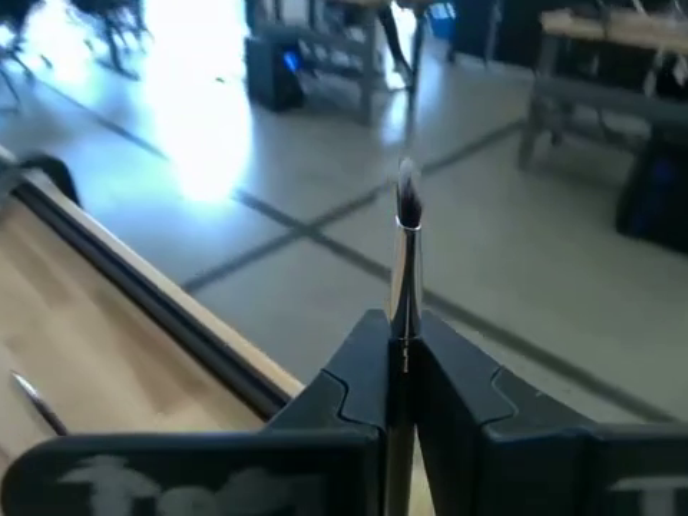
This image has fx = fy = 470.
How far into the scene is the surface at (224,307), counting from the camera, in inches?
67.4
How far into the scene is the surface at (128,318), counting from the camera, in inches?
16.5
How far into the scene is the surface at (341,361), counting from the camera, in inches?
3.1
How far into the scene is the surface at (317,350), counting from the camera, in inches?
61.0
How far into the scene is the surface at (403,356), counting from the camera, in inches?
3.7
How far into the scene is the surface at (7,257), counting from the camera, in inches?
19.2
